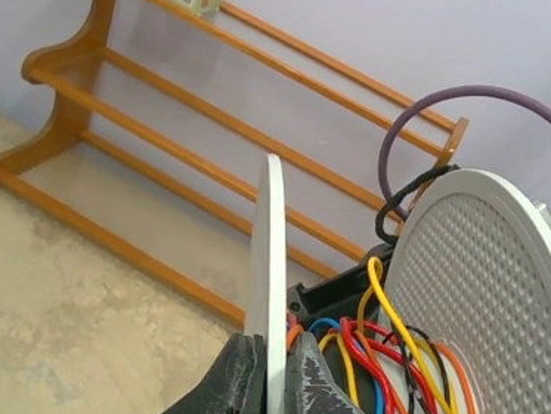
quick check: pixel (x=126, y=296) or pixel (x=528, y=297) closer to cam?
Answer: In this photo, of pixel (x=126, y=296) and pixel (x=528, y=297), the one closer to the camera is pixel (x=528, y=297).
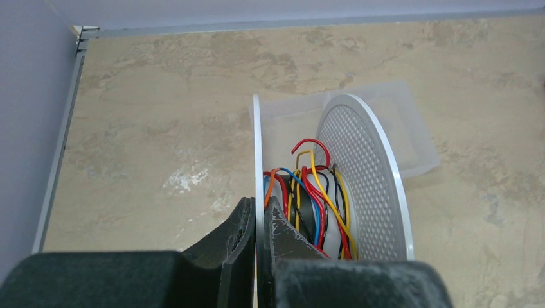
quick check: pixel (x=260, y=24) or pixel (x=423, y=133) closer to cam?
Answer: In this photo, of pixel (x=260, y=24) and pixel (x=423, y=133), the one closer to the camera is pixel (x=423, y=133).
